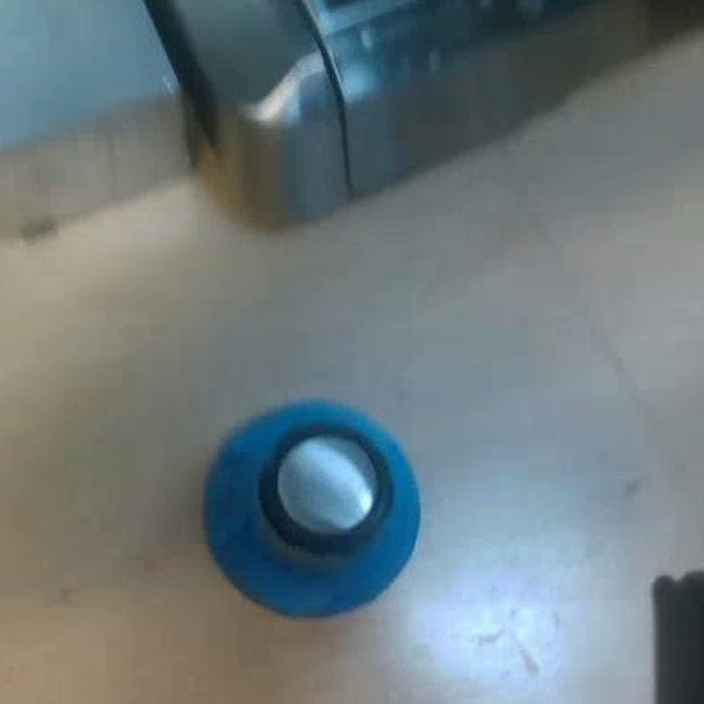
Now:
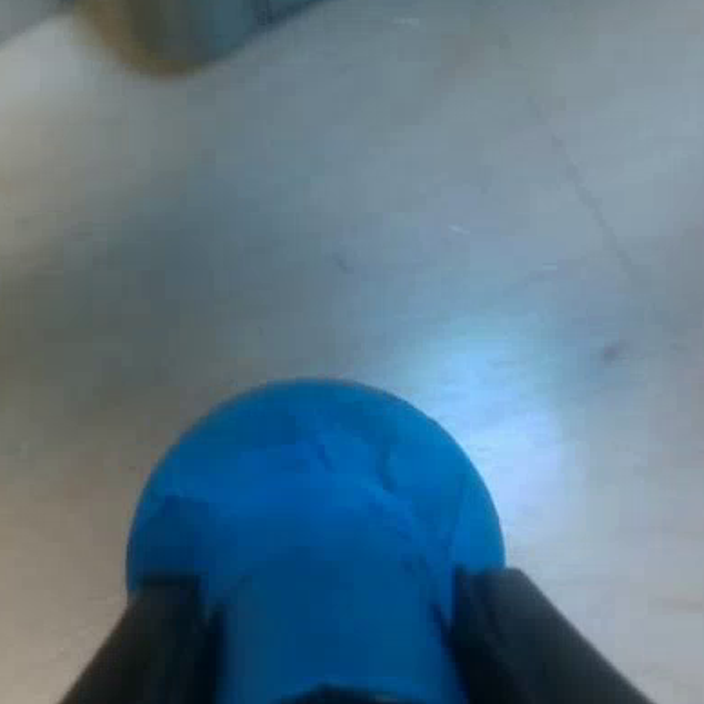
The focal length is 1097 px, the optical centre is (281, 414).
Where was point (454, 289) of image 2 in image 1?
[492, 424]
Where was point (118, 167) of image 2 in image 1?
[219, 301]
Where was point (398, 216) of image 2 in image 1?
[448, 359]
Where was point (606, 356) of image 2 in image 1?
[622, 493]
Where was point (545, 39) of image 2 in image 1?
[580, 227]
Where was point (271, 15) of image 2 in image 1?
[356, 190]
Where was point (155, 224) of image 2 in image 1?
[244, 348]
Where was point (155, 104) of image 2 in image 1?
[254, 253]
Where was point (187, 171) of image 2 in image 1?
[275, 308]
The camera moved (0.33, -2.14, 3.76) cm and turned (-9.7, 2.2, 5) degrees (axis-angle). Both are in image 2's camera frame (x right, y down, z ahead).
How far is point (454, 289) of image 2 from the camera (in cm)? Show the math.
Match in image 1: (492, 424)
Lens distortion: small
Corrected for the turn = (492, 424) rotated by (9.7, -2.2, -5) degrees = (443, 221)
Parallax in y = 221 - 289 = -68 px
Pixels from centre = 221 - 414 = -193 px
Depth = (focal length × move down - pixels from centre × move ahead) / parallax = (1097 × (-2.14) - (-193) × 3.76) / (-68) = (-2347.58 - (-725.68)) / (-68) = -1621.9 / (-68) = 23.9 cm
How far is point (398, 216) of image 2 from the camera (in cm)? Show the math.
Match in image 1: (448, 359)
Lens distortion: small
Corrected for the turn = (448, 359) rotated by (9.7, -2.2, -5) degrees = (395, 157)
Parallax in y = 157 - 216 = -59 px
Pixels from centre = 157 - 414 = -257 px
Depth = (focal length × move down - pixels from centre × move ahead) / parallax = (1097 × (-2.14) - (-257) × 3.76) / (-59) = (-2347.58 - (-966.32)) / (-59) = -1381.26 / (-59) = 23.4 cm
